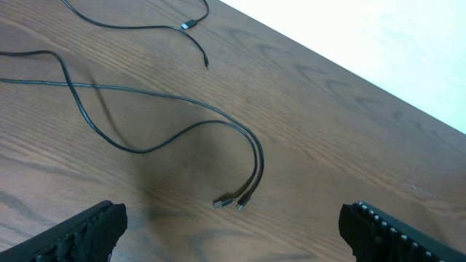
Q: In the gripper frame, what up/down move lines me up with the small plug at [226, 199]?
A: 19.5 cm down.
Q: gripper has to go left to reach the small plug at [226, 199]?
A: Yes.
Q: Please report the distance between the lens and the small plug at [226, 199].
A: Approx. 38.1 cm.
